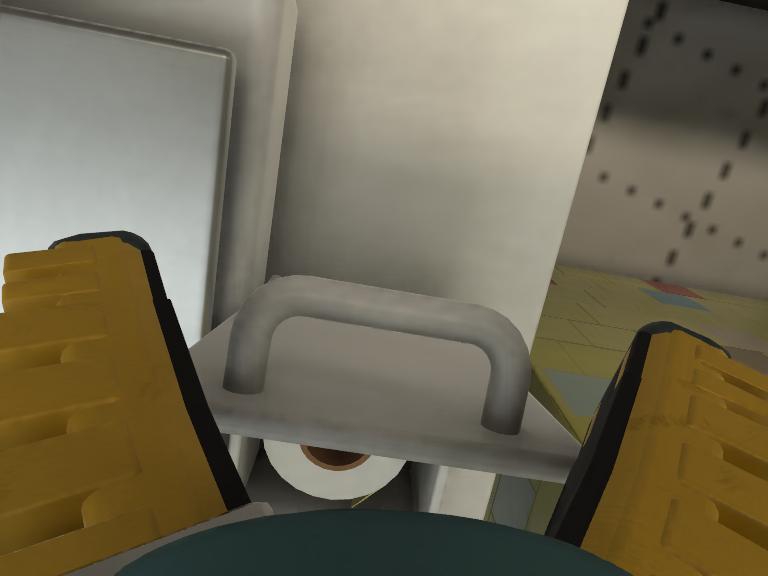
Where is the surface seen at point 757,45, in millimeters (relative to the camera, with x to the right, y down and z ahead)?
(761, -494, 1121)

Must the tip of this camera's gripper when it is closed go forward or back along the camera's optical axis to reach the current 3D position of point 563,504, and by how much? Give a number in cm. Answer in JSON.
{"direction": "back", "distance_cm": 2.6}

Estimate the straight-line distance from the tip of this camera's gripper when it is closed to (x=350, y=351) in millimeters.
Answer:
75

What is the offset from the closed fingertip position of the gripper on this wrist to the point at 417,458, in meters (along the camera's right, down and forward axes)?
(0.006, 0.026, 0.007)

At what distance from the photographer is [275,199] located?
322mm

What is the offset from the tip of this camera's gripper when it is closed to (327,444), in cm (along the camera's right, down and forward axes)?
(-1.4, 2.2, 0.5)

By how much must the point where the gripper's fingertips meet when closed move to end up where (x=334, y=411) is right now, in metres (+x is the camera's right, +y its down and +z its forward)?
(-0.013, 0.017, 0.012)

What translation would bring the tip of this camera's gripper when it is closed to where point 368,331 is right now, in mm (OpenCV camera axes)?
(-8, 6, 113)

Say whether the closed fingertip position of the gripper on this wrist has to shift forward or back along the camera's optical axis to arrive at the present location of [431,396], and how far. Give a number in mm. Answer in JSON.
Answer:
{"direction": "forward", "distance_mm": 38}

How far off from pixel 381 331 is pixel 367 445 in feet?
0.37

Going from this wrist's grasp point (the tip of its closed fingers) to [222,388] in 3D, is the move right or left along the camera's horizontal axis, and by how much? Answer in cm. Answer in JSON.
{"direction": "left", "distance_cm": 4.0}

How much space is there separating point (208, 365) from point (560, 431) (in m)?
0.10

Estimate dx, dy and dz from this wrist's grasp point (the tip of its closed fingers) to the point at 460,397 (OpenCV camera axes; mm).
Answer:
(21, 19, 42)

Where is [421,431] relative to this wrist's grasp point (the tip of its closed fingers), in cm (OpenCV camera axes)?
(0.7, 2.0, 0.9)

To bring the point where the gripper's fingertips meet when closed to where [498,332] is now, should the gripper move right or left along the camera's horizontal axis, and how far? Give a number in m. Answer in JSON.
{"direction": "right", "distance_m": 0.026}

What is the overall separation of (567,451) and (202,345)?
0.11 metres

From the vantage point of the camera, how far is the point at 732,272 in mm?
1262

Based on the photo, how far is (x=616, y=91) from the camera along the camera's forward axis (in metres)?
1.14

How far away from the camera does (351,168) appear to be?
318 mm

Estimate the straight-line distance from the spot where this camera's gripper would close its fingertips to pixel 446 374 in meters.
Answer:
0.07
